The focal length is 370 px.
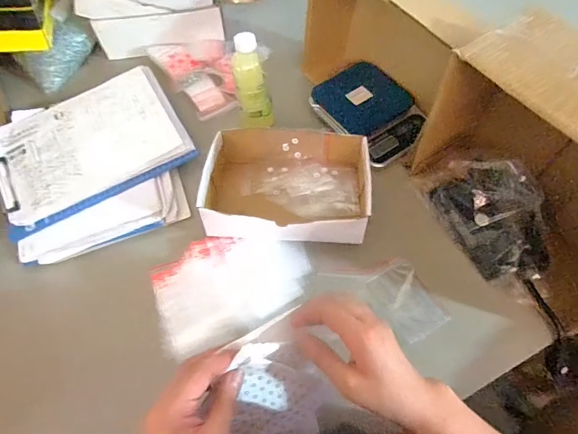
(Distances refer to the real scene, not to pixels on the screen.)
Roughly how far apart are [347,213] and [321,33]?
1.171 ft

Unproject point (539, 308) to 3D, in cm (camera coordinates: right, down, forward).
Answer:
(33.3, 12.2, 48.9)

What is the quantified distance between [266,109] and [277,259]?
0.263 m

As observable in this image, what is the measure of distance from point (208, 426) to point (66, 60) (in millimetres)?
730

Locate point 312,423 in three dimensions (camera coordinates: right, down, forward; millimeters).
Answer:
(27, 242, 433)

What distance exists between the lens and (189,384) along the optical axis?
0.328 meters

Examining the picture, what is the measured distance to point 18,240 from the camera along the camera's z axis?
21.61 inches

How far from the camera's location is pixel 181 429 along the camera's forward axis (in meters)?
0.310

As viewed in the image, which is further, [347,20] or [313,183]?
[347,20]

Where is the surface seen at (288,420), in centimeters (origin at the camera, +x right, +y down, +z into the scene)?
(-0.1, 23.1, 41.8)

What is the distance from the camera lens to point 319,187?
581mm

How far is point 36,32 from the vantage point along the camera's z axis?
0.617 m

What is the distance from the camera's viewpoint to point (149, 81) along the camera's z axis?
2.160 ft

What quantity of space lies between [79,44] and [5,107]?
18.4 centimetres

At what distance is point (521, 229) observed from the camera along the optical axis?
494 mm

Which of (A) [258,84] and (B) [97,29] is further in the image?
(B) [97,29]

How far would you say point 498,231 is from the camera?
50.0 cm

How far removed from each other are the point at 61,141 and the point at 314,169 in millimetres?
430

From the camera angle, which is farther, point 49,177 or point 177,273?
point 49,177

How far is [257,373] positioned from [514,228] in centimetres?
38.2

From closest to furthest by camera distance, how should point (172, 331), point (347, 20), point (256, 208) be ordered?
1. point (172, 331)
2. point (256, 208)
3. point (347, 20)

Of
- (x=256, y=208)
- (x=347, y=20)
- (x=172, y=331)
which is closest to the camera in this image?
(x=172, y=331)

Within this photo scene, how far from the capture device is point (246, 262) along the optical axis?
0.526 meters
